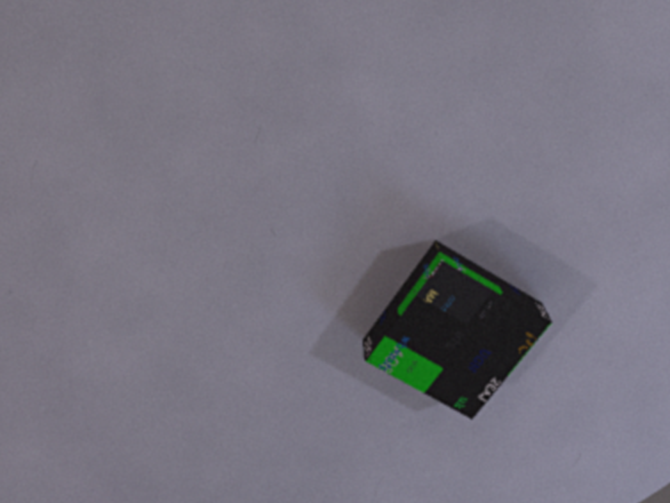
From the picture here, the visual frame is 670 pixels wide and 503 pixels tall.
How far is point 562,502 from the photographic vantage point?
43.7 centimetres

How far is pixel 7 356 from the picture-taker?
1.303 ft

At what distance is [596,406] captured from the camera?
0.412 meters

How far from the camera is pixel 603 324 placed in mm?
392

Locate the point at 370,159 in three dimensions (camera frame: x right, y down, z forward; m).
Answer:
(0.016, -0.043, 0.355)

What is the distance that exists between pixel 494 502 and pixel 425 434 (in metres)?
0.059

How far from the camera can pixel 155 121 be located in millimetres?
347

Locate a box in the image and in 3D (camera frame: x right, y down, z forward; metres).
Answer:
[455, 331], at (0.056, 0.037, 0.368)

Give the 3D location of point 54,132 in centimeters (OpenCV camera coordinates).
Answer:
(-12.9, -5.5, 34.9)

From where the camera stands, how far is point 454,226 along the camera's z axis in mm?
370

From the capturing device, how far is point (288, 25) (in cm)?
33.0

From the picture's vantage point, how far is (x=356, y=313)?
0.388 metres
